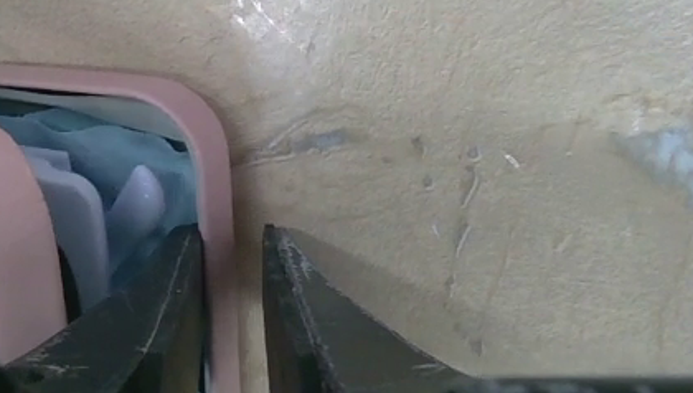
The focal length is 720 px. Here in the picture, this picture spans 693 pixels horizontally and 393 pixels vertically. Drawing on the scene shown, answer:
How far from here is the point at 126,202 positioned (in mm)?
137

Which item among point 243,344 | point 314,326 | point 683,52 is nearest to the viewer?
point 314,326

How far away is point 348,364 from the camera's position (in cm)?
8.0

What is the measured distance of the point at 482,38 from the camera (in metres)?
0.127

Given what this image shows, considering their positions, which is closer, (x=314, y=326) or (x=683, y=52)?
(x=314, y=326)

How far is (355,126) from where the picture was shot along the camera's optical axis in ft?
0.455

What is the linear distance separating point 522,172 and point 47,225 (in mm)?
86

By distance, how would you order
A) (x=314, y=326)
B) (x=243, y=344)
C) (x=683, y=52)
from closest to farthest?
1. (x=314, y=326)
2. (x=683, y=52)
3. (x=243, y=344)

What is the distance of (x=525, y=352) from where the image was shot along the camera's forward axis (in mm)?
154

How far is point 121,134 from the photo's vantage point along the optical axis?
13.7 centimetres

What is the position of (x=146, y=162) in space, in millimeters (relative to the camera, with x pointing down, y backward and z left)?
(-7, -138, 40)

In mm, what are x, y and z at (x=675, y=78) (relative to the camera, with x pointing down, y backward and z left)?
(-19, -125, -53)

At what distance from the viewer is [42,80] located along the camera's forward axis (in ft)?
0.458

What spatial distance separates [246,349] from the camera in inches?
6.64

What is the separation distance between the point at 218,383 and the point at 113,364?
86 millimetres

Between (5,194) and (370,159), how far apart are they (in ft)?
0.222

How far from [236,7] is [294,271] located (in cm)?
5.2

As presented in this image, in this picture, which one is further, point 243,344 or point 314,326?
point 243,344

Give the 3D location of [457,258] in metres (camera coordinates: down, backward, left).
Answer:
(0.012, -0.148, -0.021)

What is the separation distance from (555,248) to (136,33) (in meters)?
0.091

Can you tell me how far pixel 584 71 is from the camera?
12.7 centimetres

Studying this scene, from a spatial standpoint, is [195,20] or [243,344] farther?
[243,344]

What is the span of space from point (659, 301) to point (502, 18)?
6.1cm
